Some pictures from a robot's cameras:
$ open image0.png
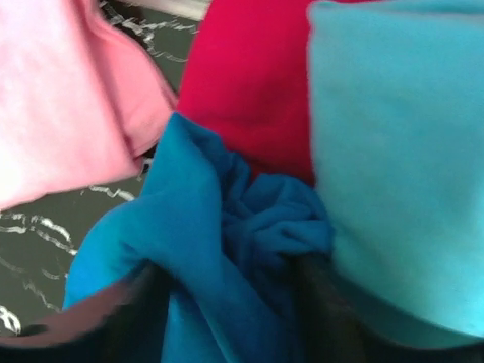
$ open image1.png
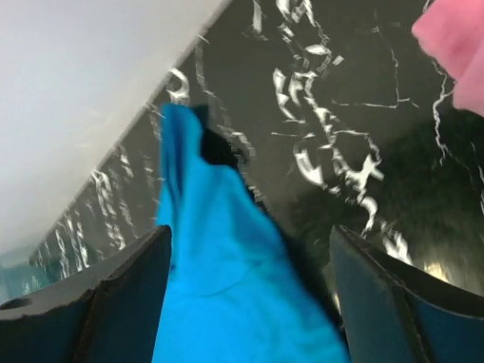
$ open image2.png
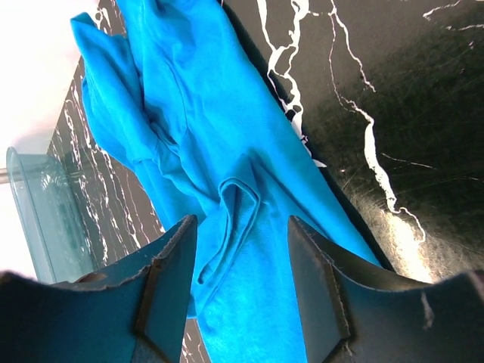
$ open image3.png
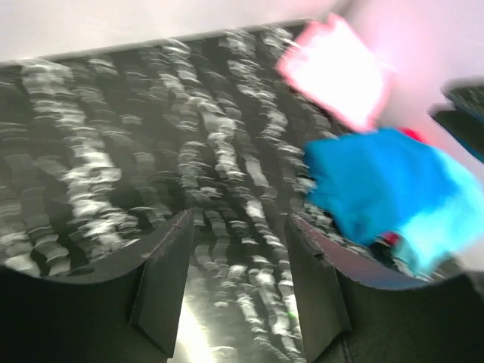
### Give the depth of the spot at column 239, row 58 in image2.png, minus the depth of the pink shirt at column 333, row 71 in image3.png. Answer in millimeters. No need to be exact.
-421 millimeters

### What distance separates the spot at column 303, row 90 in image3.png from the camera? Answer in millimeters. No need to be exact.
598 millimeters

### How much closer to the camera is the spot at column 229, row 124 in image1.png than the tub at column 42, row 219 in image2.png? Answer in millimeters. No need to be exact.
312 millimeters

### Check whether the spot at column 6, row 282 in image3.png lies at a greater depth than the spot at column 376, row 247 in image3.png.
nope

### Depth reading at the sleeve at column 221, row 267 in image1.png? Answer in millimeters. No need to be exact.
298 millimeters

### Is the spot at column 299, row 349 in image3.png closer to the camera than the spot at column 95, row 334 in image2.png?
nope

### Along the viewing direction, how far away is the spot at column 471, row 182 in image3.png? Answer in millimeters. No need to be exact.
553 millimeters

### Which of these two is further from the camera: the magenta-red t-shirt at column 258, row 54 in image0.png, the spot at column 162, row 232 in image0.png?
the magenta-red t-shirt at column 258, row 54 in image0.png

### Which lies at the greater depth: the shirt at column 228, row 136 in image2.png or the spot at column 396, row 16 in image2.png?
the shirt at column 228, row 136 in image2.png

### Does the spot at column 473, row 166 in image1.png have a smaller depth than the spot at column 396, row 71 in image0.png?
nope

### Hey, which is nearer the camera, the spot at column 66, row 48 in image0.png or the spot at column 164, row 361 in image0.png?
the spot at column 164, row 361 in image0.png

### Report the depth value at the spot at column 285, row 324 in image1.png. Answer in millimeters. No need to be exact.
250 millimeters

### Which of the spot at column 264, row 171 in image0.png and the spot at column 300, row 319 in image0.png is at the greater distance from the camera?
the spot at column 264, row 171 in image0.png

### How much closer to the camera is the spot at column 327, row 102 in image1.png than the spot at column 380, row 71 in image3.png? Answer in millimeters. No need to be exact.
445 millimeters

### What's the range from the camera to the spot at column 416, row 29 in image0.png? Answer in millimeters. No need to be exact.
114 millimeters

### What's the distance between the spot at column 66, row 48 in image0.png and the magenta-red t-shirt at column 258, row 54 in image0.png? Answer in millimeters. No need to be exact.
101 millimeters

